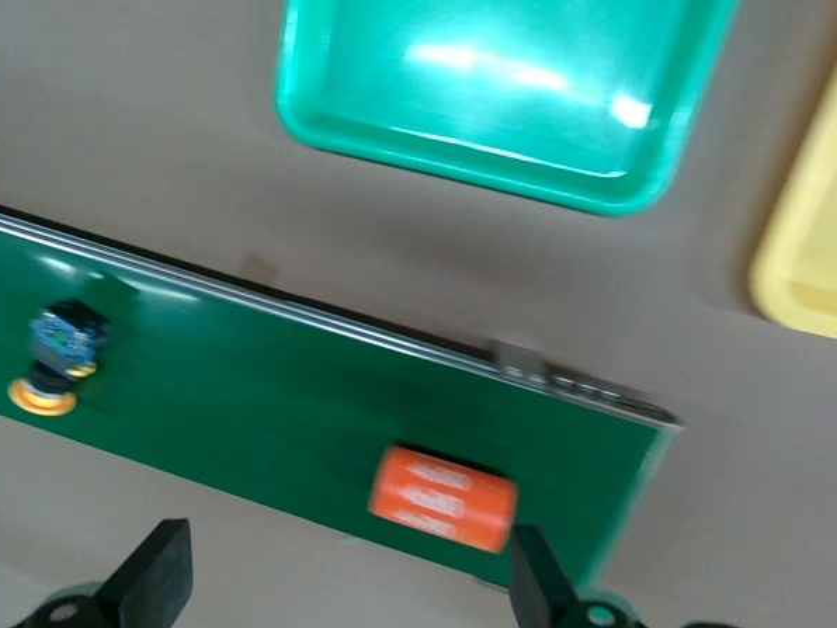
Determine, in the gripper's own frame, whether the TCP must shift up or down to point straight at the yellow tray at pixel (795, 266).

up

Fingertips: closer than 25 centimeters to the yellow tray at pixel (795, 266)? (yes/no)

no

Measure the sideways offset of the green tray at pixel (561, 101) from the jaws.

12.0 centimeters to the right

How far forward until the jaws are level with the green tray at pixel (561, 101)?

~19.9 centimeters

